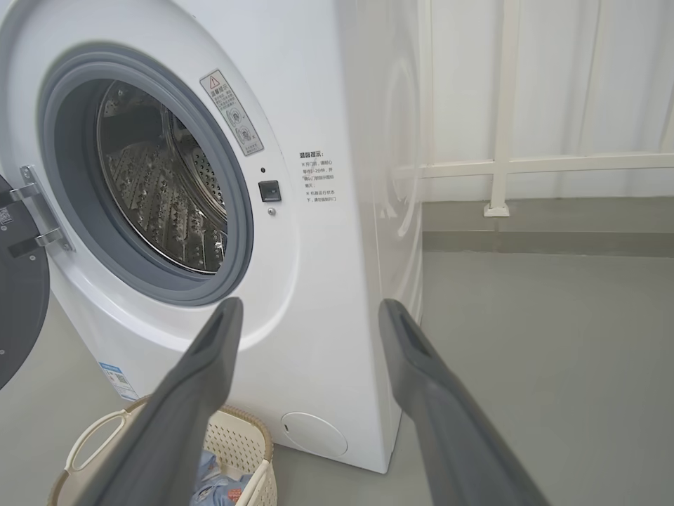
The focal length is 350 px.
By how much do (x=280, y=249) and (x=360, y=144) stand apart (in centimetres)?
14.6

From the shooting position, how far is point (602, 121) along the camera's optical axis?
1049 mm

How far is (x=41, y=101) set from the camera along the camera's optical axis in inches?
15.97

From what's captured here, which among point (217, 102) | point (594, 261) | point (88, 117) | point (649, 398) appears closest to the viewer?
point (217, 102)

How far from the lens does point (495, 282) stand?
3.223 ft

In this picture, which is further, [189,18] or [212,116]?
[212,116]

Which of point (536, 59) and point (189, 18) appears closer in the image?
point (189, 18)

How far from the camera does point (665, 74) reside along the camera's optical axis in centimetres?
95.6

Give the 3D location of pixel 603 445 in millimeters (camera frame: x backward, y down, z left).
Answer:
(-542, 298, -413)

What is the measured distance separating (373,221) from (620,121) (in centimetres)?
104.3

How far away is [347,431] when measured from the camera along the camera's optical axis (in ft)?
1.590

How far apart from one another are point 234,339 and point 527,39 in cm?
123.5

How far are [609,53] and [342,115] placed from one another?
3.483 feet

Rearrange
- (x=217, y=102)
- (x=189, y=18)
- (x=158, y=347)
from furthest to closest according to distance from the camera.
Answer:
(x=158, y=347)
(x=217, y=102)
(x=189, y=18)

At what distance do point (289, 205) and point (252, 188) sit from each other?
4.7cm

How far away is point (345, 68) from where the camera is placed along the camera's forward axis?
0.281 meters

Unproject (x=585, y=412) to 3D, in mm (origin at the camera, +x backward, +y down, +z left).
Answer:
(-598, 271, -419)

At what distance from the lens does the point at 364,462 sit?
0.514 m

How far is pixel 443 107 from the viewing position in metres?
1.160

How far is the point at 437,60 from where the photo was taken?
110.8 cm

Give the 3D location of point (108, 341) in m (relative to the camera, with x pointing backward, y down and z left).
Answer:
(-0.592, 0.163, 0.426)

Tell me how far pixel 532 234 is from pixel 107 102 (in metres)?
1.090

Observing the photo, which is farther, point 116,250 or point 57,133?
point 116,250
